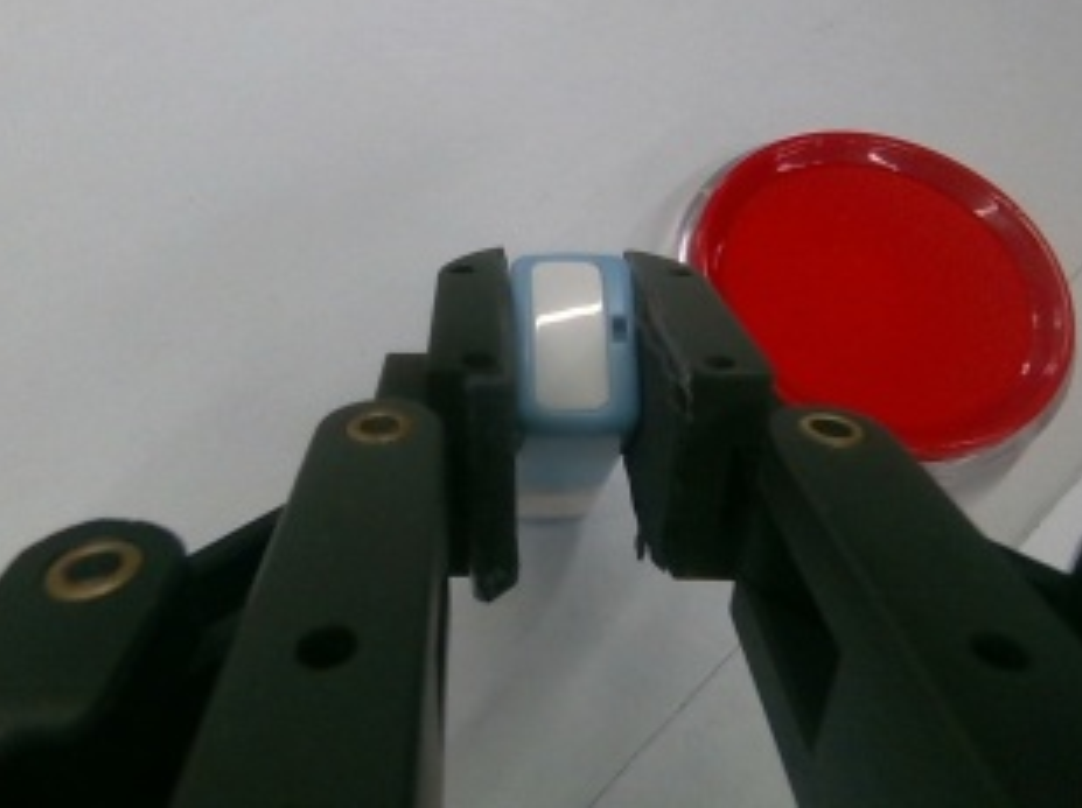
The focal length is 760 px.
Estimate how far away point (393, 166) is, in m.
0.175
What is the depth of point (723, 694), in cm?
13.0
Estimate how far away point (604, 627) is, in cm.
13.4
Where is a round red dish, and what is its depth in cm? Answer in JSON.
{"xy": [880, 264], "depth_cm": 15.4}
